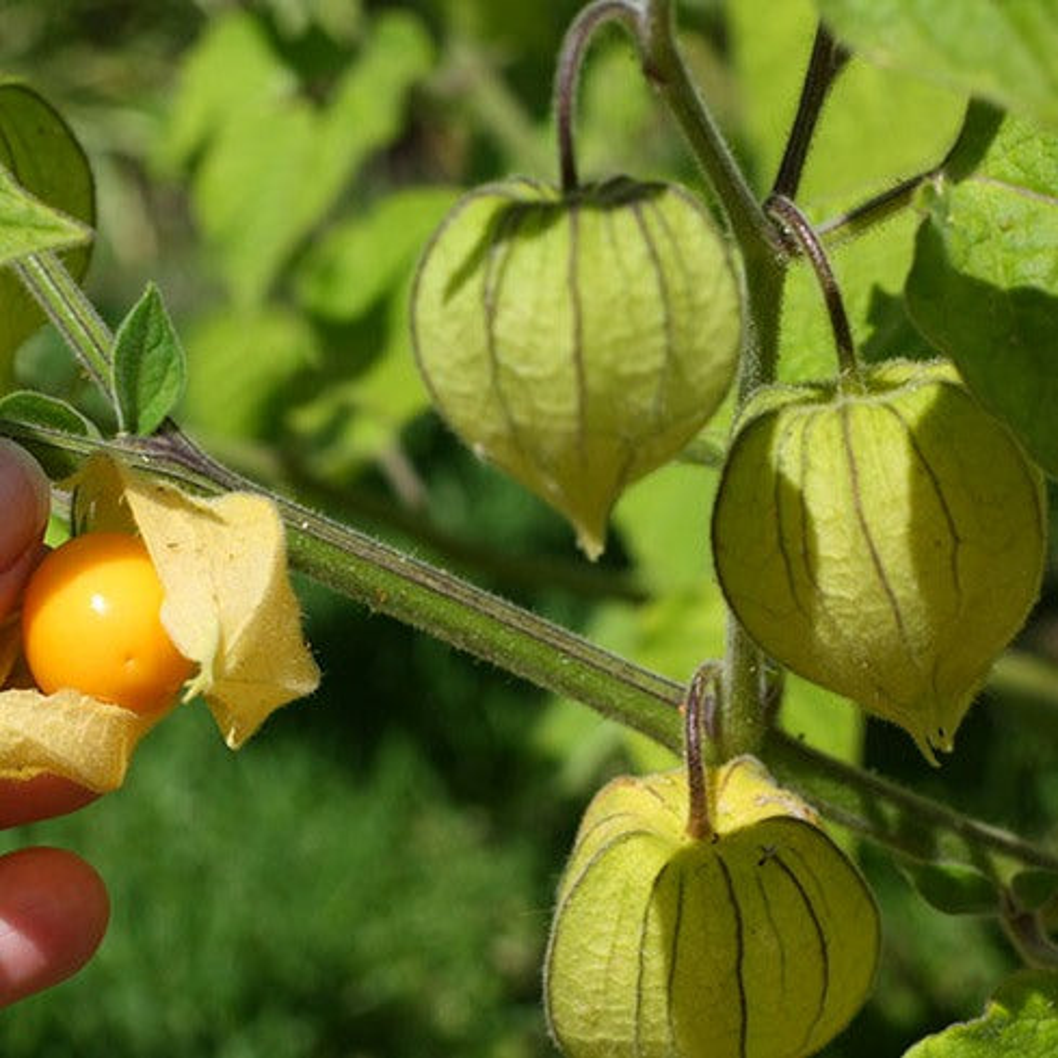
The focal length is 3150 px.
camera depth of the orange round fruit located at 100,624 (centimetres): 33.4
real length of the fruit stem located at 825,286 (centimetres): 2.1
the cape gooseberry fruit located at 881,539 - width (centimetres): 3.3
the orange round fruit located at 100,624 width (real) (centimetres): 1.6
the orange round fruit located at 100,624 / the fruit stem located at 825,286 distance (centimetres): 8.4
